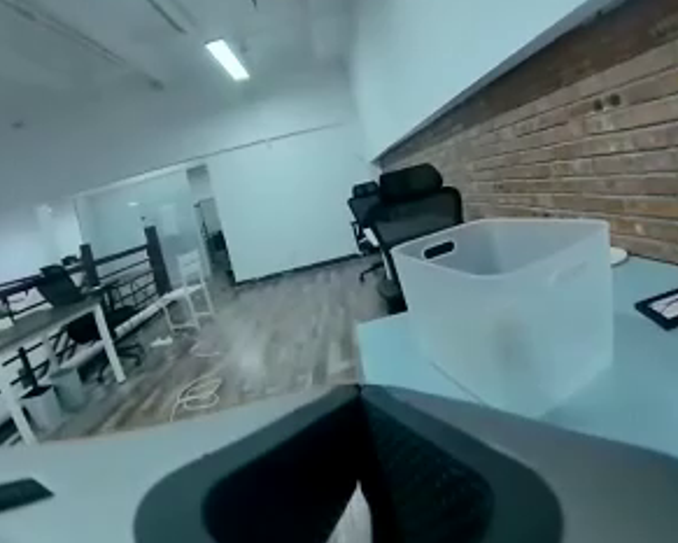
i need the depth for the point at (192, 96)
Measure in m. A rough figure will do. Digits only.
4.43

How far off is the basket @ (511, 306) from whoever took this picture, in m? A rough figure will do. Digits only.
0.40

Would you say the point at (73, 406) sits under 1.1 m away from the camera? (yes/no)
no

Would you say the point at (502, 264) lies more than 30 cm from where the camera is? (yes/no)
yes

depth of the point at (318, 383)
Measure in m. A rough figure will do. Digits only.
2.17

